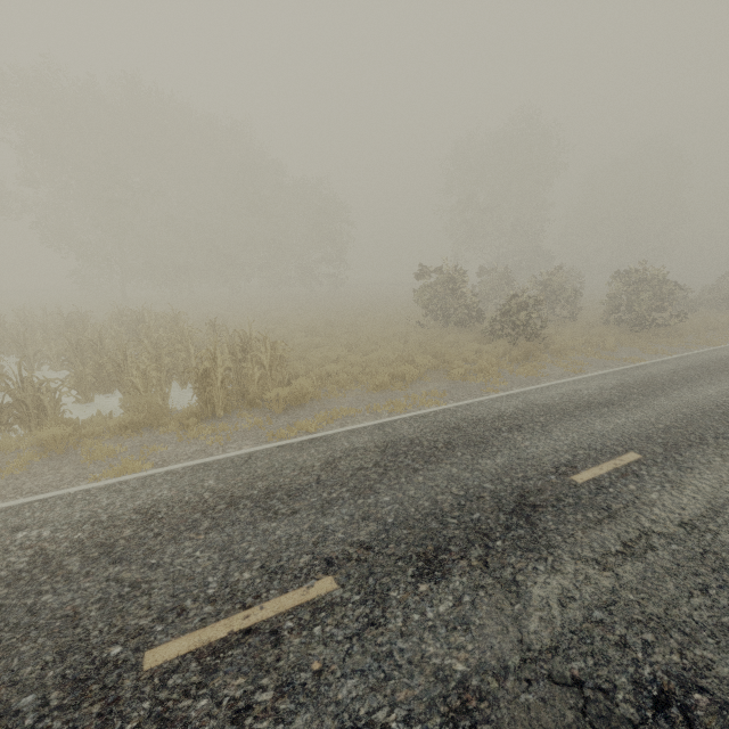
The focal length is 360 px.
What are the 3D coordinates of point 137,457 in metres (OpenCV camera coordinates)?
(-4.36, 1.78, 7.00)

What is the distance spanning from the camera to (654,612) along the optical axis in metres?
3.59

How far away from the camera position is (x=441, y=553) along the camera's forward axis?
4.29 meters

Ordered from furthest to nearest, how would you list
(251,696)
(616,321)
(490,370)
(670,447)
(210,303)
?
1. (210,303)
2. (616,321)
3. (490,370)
4. (670,447)
5. (251,696)

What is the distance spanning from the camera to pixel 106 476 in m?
6.21

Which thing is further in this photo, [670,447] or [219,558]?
[670,447]

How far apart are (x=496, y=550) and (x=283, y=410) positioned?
20.3ft

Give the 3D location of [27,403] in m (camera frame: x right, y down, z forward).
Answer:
(-7.98, 0.93, 8.64)

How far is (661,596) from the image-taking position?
12.3ft

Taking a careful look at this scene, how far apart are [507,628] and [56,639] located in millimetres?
4137

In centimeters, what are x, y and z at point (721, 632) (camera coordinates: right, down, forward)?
(334, 251, 341)

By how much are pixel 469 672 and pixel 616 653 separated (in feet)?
4.44

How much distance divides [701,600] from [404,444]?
4293 mm

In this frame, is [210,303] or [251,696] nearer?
[251,696]

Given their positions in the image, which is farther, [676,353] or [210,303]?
[210,303]

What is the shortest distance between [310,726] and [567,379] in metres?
10.9

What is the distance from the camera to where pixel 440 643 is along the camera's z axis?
3.28 metres

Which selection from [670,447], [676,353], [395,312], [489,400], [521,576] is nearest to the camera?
[521,576]

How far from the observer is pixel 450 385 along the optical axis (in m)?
11.1
